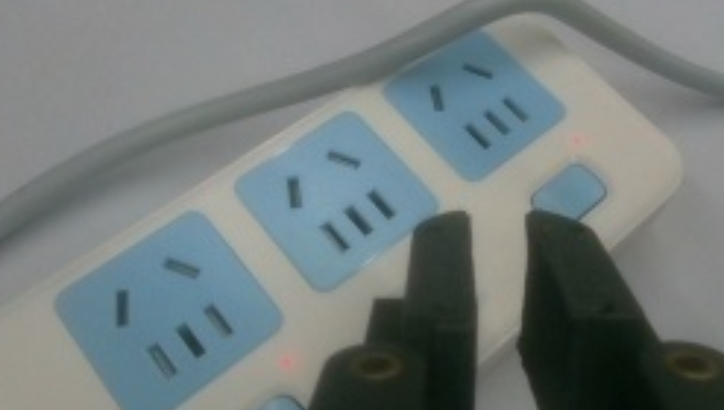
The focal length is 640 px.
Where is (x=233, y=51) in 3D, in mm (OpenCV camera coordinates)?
(-38, -46, 198)

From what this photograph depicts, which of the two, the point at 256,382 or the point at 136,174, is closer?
the point at 256,382

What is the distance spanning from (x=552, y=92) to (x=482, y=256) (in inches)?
1.91

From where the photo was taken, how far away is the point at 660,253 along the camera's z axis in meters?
0.167

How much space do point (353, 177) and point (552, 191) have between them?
1.81 inches

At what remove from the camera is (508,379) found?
153 millimetres

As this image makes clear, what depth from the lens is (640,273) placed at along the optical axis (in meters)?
0.165

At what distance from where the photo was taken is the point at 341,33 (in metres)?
0.202

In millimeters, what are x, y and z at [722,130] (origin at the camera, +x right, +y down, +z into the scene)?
(111, -23, 184)

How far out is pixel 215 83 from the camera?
0.635 feet

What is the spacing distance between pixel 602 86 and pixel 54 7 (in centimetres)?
16.3

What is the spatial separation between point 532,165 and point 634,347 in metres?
0.082

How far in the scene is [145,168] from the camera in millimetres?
180

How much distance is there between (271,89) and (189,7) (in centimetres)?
6.0

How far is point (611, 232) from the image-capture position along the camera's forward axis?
5.52 inches

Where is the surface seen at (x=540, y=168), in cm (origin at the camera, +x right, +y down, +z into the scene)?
(4.2, -0.9, 14.7)

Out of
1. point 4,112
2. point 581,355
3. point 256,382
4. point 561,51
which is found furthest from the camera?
point 4,112

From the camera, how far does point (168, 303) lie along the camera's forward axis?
0.134 m

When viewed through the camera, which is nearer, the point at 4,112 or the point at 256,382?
the point at 256,382

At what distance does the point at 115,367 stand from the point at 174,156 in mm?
69

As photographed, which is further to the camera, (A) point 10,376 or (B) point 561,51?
(B) point 561,51

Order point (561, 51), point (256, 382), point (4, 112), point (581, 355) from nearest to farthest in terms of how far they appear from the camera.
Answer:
point (581, 355) < point (256, 382) < point (561, 51) < point (4, 112)

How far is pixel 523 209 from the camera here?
0.467 ft
